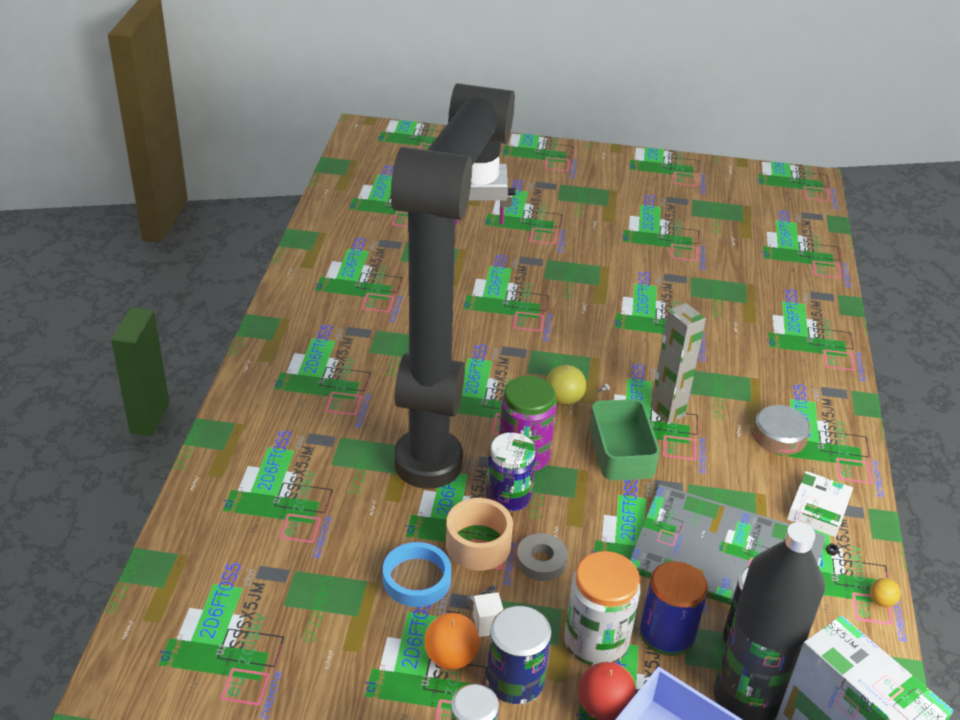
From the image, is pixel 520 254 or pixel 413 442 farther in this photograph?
pixel 520 254

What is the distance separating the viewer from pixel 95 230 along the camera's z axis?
12.004ft

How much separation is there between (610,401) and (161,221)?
7.000ft

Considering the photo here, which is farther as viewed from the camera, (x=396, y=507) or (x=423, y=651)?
(x=396, y=507)

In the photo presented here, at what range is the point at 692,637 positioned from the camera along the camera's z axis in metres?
1.554

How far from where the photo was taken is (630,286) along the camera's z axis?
218.4 centimetres

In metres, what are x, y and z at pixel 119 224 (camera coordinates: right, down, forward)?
(-1.112, -0.418, 3.689)

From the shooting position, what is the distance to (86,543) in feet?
8.927

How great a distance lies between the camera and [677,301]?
7.072ft

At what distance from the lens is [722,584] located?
164.6 cm

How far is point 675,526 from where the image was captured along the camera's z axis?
172.4 cm

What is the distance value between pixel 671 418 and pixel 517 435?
0.309 meters

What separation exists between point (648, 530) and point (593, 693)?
12.76 inches

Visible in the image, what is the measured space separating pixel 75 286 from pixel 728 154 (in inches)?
84.41

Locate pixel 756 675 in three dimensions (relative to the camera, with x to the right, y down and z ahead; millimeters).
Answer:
(331, 377, 1430)

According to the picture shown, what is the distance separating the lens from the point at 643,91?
3.823 m

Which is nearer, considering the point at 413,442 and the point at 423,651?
the point at 423,651
